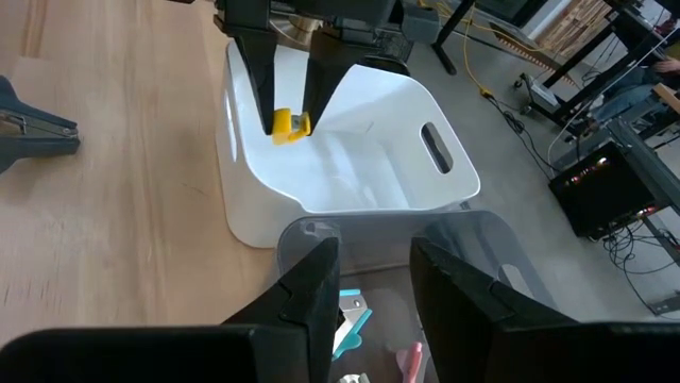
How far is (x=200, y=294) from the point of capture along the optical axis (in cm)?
21.4

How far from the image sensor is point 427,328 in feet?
0.292

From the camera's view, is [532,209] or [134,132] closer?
[134,132]

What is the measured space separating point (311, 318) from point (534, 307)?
0.041 m

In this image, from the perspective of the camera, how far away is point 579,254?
2171mm

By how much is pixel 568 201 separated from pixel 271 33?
2.736 m

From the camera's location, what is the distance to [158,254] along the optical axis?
215 mm

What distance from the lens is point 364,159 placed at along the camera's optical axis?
356 millimetres

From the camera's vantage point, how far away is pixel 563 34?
369.8 centimetres

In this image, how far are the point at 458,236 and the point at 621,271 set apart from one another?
2705mm

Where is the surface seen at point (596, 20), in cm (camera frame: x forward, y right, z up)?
(342.2, 251.6, 172.7)

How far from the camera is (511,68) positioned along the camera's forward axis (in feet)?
11.860

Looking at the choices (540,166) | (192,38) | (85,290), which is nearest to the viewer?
(85,290)

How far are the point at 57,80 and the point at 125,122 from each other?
0.181 ft

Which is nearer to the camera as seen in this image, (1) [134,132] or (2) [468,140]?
(1) [134,132]

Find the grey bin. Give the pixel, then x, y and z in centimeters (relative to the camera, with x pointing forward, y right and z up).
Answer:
[468,250], at (29.4, 10.4, -5.0)

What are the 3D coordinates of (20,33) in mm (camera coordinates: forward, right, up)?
(256, -245, 119)

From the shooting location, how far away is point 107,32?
29.7 cm
